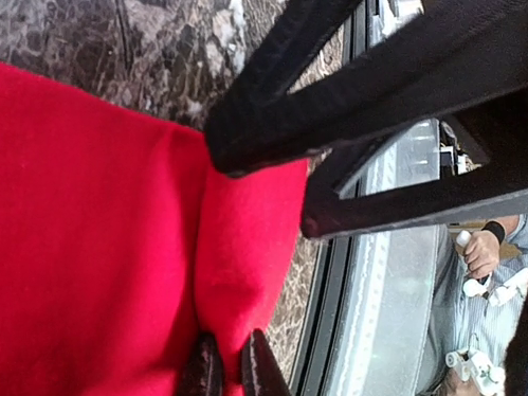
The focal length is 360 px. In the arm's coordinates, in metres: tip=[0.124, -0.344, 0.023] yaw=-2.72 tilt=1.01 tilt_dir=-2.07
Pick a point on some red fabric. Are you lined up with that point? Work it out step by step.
Red fabric: at (73, 237)
Where the gripper would land if lowered straight down: (204, 333)
Gap right in the picture ~ -0.041 m
Gap up in the picture ~ 0.031 m
Picture right, in the arm's axes = (cos(yaw), sin(yaw)) = (cos(-2.72), sin(-2.72)) = (-0.912, -0.409)
Picture up, in the arm's axes = (-sin(yaw), cos(yaw)) = (0.409, -0.912)
Move = gap right * picture right + gap up * picture up = -0.041 * (-0.912, -0.409) + 0.031 * (0.409, -0.912) = (0.050, -0.012) m
Target = tip + move = (0.124, -0.344) + (0.050, -0.012) = (0.174, -0.356) m
Distance to move = sqrt(0.050**2 + (-0.012)**2) = 0.051 m
Lined up (within 0.02 m)? 0.051 >= 0.02, so no
